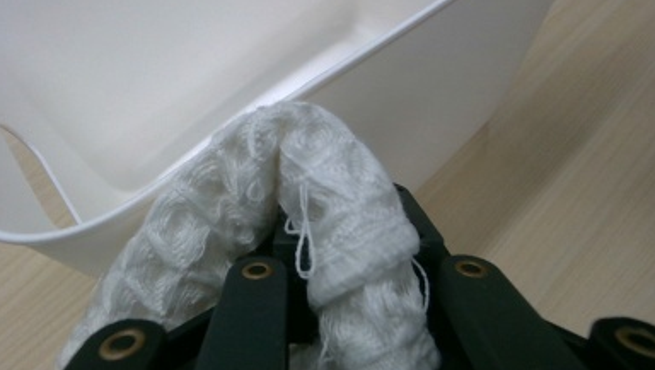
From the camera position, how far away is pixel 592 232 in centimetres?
21.9

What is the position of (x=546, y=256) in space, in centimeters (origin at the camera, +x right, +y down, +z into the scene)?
(12.5, 4.1, 21.5)

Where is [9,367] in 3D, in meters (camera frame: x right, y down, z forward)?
(-0.190, 0.109, 0.213)

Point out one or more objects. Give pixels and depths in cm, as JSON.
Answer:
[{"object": "white knitted cloth", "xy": [328, 202], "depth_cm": 7.6}]

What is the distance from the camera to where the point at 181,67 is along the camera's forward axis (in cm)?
30.0

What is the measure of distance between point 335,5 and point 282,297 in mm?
309

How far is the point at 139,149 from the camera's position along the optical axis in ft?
0.929

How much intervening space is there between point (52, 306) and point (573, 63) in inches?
15.95

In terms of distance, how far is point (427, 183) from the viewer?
0.808 feet

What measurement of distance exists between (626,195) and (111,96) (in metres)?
0.363

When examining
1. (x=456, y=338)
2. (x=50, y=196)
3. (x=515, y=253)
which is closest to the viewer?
(x=456, y=338)

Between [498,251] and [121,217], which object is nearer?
[121,217]

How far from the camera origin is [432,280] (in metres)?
0.079

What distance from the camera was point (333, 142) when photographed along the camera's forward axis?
80mm

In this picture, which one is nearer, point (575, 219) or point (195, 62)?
point (575, 219)

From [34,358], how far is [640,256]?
0.354 meters

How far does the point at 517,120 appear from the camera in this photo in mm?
264

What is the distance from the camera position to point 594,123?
25.7cm
